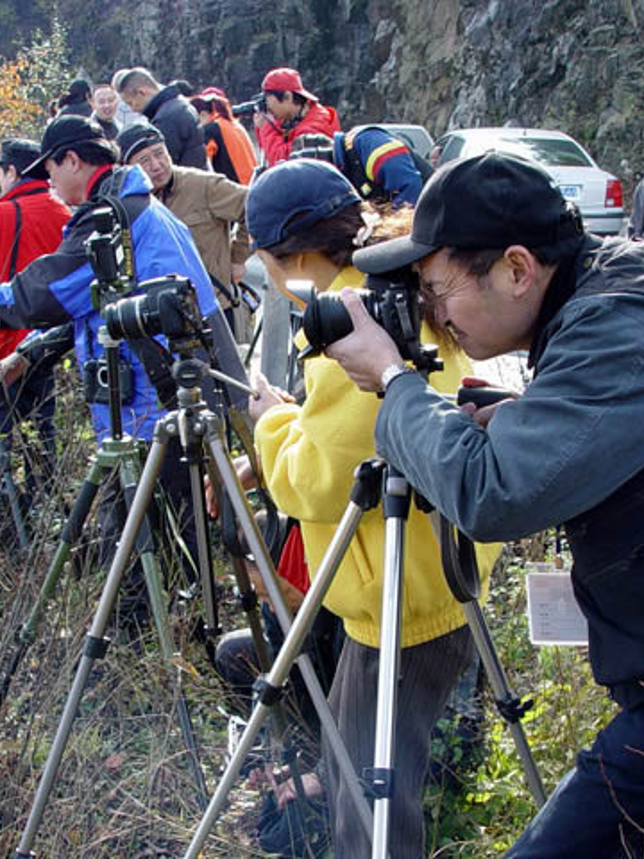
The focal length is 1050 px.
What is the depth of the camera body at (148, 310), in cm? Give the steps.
Edge pixels: (103, 327), (199, 308)
Actual size ≈ 24.5 cm
Size in the image = √((199 - 103)² + (327 - 308)²) = 98 px
Depth = focal length × actual size / size in the image = 1050 × 24.5 / 98 = 262.5 cm
